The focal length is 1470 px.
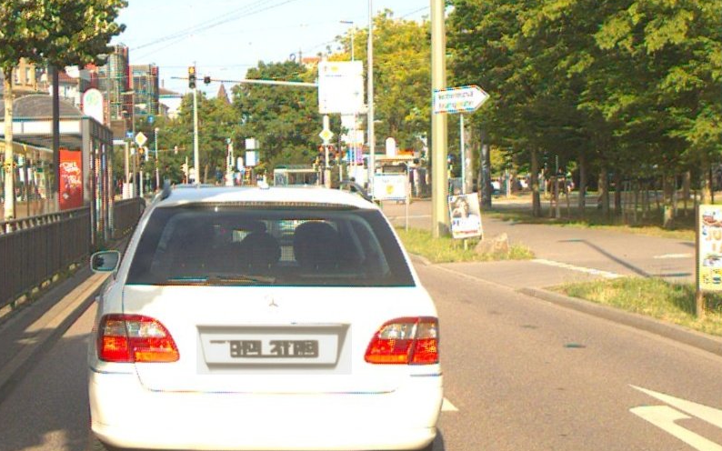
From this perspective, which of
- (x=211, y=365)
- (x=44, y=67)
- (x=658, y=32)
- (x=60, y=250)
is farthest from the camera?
(x=658, y=32)

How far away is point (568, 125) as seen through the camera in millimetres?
45077

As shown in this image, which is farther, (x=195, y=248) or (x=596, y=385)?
(x=596, y=385)

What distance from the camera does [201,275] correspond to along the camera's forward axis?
259 inches

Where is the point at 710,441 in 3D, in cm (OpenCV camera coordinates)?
(207, 122, 903)

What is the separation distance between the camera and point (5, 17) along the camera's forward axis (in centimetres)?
1862

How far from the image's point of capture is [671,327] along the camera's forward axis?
48.9 ft

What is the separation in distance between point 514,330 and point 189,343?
938 cm

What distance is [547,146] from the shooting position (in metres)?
48.0

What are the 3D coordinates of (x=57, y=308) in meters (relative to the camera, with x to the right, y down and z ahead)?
(-3.41, 0.90, 16.35)

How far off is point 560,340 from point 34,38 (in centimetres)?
844

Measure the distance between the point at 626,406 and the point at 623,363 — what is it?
230 centimetres

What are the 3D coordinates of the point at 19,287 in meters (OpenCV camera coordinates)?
(-3.85, 0.68, 16.35)

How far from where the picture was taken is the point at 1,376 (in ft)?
34.6

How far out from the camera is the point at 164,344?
656 centimetres

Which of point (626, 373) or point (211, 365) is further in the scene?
point (626, 373)

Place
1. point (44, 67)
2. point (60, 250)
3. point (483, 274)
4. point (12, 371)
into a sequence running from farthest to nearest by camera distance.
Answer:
point (483, 274), point (60, 250), point (44, 67), point (12, 371)

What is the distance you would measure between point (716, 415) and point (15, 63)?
11887 mm

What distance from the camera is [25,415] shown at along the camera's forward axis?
31.6ft

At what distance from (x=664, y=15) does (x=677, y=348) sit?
21054 millimetres

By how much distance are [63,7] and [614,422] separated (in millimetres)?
11565

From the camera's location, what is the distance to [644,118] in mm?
36425

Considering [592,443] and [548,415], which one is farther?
[548,415]
